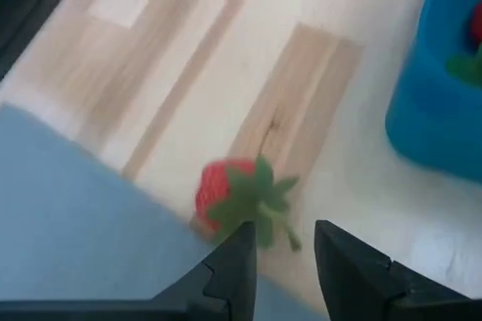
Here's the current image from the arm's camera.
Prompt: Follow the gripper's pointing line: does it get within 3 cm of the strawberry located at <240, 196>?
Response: Yep

